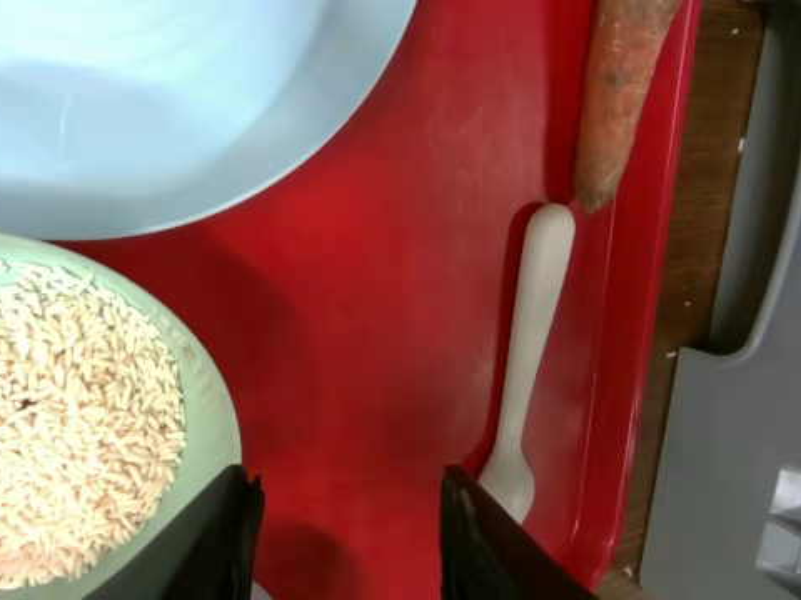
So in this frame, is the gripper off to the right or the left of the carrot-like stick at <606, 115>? left
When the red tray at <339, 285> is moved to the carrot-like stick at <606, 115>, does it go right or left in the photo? right
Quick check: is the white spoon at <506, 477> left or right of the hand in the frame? right
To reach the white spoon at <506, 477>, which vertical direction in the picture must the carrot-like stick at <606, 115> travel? down
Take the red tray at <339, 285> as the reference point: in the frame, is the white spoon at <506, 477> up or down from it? down
